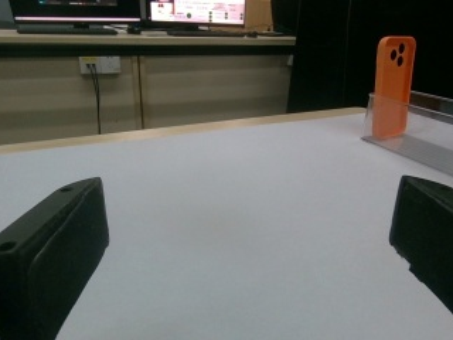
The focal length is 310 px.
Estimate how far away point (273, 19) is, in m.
1.973
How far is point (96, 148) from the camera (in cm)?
41.5
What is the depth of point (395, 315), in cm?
19.6
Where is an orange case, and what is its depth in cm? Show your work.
Pixel: (395, 51)
Edge pixels: (389, 136), (397, 37)
Span in pixels = √((397 - 389)² + (136 - 37)²) = 99 px
Physical span ≈ 14.7 cm
Depth = focal length · physical span / span in pixels = 310 · 14.7 / 99 = 46.0 cm
